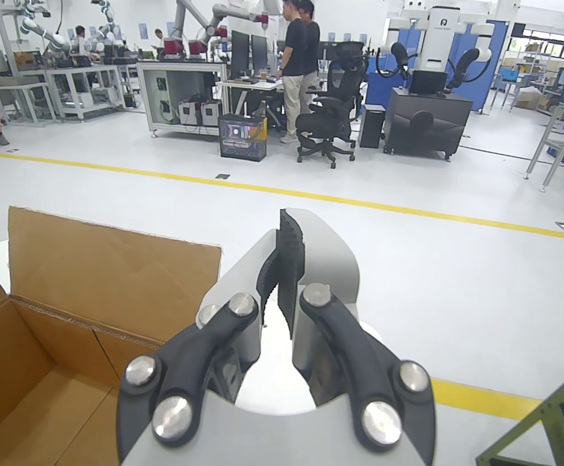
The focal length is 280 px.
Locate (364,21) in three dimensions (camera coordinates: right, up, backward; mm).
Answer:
(1608, 4196, -5304)

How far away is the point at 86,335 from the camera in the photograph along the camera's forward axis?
1.071 feet

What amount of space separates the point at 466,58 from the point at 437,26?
508 mm

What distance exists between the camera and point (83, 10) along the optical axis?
5.240 metres

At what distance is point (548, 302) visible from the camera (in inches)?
54.92

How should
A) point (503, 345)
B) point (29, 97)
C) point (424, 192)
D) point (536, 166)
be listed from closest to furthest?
point (503, 345), point (424, 192), point (536, 166), point (29, 97)

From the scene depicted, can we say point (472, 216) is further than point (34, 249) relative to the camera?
Yes

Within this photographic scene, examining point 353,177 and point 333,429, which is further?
point 353,177

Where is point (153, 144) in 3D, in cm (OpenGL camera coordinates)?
(-158.2, 105.5, -332.0)

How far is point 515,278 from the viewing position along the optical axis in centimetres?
154.5

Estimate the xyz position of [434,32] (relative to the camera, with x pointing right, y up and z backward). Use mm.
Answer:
(1677, 2216, -2912)

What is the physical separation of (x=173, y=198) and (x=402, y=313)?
1828 mm

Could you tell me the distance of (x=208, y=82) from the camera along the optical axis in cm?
359.6

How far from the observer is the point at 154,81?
10.857ft

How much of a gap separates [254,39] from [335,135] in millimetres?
1428

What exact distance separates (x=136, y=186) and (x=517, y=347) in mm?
2775

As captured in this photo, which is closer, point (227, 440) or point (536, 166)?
point (227, 440)

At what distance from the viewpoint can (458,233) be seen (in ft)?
6.300

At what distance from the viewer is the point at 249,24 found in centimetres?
309.2

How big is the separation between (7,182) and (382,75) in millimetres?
4144

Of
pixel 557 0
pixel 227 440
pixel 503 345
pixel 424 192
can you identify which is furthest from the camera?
pixel 557 0

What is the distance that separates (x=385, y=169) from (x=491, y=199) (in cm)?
100.0

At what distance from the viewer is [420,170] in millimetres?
2891
